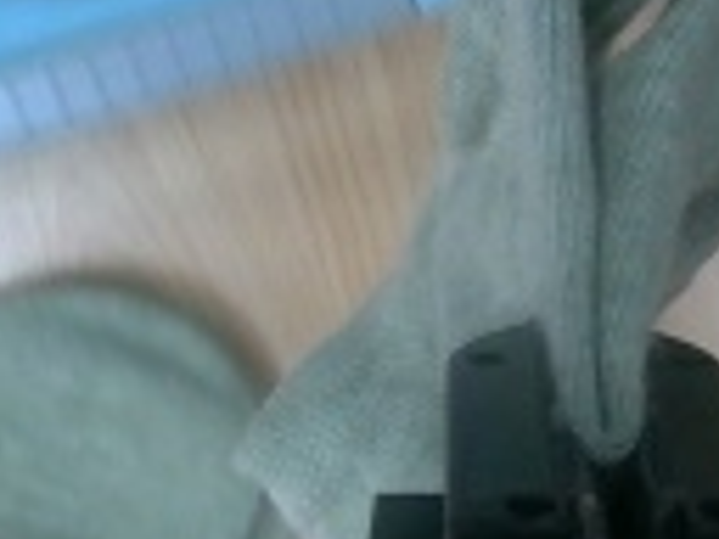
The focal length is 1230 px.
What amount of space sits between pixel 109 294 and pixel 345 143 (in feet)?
0.196

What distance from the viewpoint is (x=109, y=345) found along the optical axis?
253mm

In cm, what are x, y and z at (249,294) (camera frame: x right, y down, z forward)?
(-2.4, 0.6, 27.4)

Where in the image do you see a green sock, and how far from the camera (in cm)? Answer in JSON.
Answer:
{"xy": [586, 126], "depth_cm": 10.2}

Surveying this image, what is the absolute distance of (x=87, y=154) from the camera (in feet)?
0.876

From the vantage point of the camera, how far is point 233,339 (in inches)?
10.85

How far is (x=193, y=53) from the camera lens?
18.4 centimetres

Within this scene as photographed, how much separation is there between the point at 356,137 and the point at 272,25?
0.087m

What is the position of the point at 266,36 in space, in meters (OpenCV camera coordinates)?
(-0.013, -0.034, 0.185)

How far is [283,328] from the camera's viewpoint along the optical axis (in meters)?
0.276

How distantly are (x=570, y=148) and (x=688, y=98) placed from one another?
0.065 feet

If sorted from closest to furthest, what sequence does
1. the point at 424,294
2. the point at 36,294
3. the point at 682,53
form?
the point at 682,53, the point at 424,294, the point at 36,294

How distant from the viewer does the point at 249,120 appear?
268mm

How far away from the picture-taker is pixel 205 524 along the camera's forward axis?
0.866 ft

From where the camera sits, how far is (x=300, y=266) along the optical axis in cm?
27.4

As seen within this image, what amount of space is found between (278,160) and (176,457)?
0.067m

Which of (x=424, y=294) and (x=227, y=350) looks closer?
(x=424, y=294)
